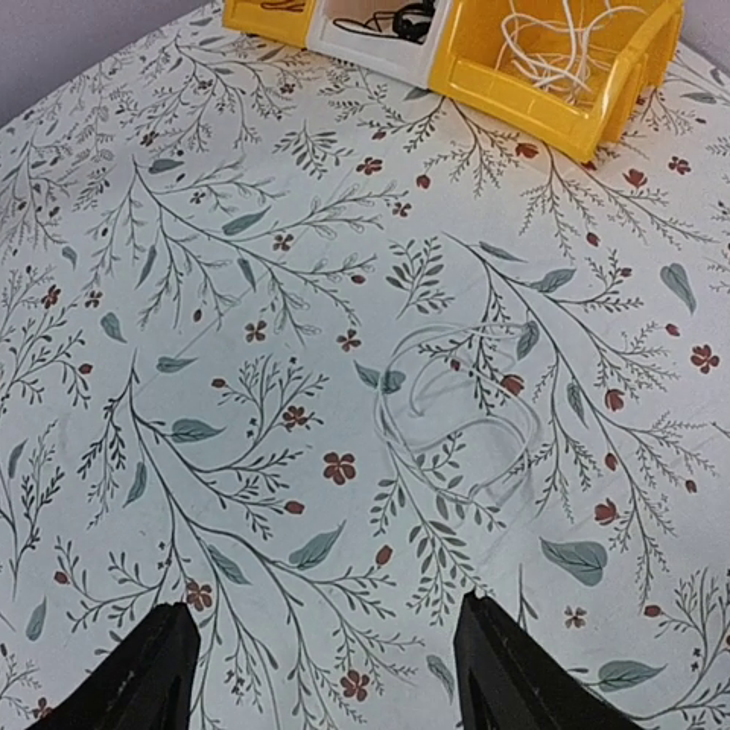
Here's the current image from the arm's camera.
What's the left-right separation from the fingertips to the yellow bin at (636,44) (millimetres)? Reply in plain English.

Roughly 184 mm to the right for the yellow bin at (636,44).

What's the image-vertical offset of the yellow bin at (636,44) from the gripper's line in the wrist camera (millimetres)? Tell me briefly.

158 mm up in the tool frame.

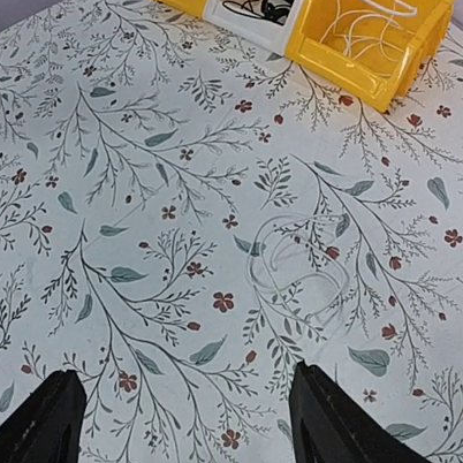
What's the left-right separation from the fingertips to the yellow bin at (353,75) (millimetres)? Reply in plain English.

Roughly 163 mm to the right for the yellow bin at (353,75).

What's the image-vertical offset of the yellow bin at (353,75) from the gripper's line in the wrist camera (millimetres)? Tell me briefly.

40 mm up in the tool frame.

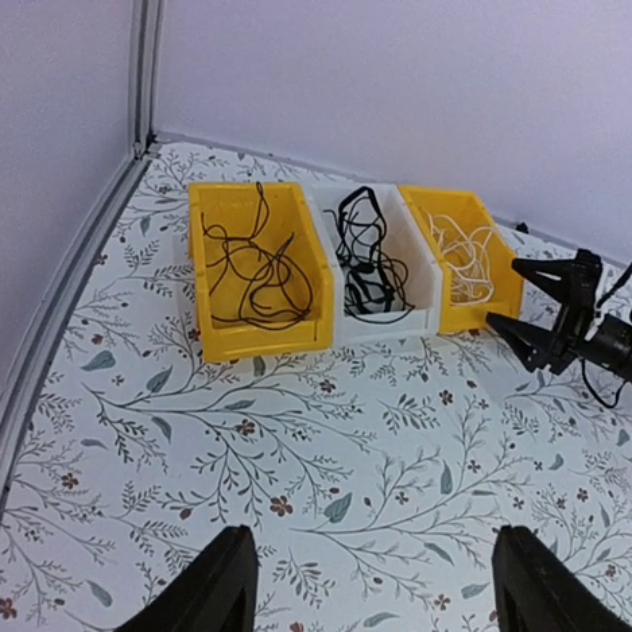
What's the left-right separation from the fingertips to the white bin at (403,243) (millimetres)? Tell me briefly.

Roughly 31 mm to the right for the white bin.

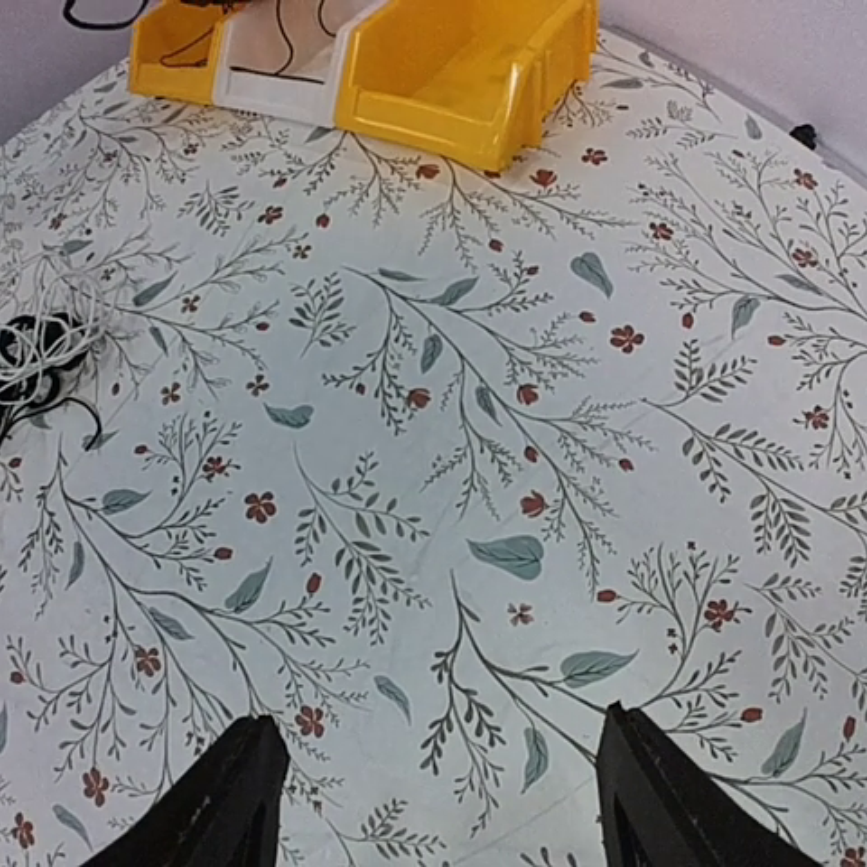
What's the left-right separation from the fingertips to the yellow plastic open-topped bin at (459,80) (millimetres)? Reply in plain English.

Roughly 23 mm to the right for the yellow plastic open-topped bin at (459,80).

